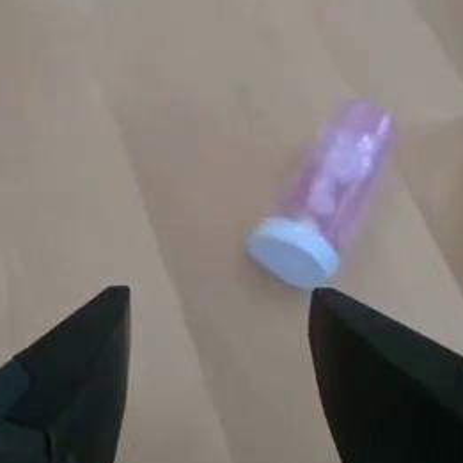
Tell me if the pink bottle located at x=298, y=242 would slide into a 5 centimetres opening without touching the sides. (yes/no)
yes
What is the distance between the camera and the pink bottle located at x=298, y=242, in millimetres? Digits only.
167
